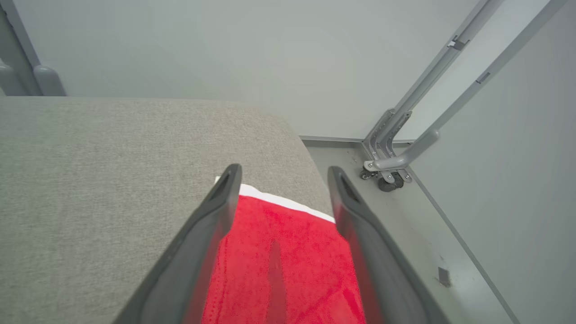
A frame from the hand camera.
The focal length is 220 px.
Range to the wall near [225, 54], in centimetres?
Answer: 52 cm
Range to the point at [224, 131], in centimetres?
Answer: 28 cm
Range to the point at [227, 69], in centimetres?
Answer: 55 cm
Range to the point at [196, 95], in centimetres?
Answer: 58 cm
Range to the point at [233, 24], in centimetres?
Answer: 48 cm
